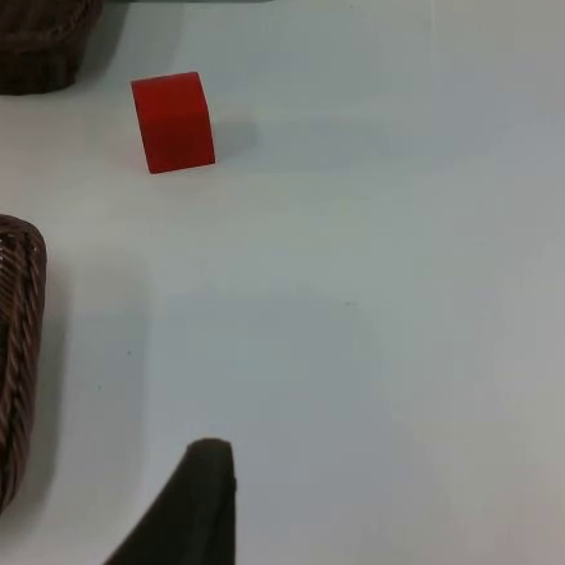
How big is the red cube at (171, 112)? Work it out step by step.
True size ≈ 6.5 cm
Edges: (165, 76), (182, 168)
Apparent size = √((182 − 165)² + (168 − 76)²) = 94 px
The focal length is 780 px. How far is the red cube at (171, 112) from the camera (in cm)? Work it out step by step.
Depth = focal length × true size ÷ apparent size = 780 × 6.5 ÷ 94 = 53.9 cm
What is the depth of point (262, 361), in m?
0.457
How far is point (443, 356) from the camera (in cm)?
45.4
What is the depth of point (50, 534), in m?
0.397
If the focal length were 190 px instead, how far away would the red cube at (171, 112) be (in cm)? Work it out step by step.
Depth = focal length × true size ÷ apparent size = 190 × 6.5 ÷ 94 = 13.1 cm
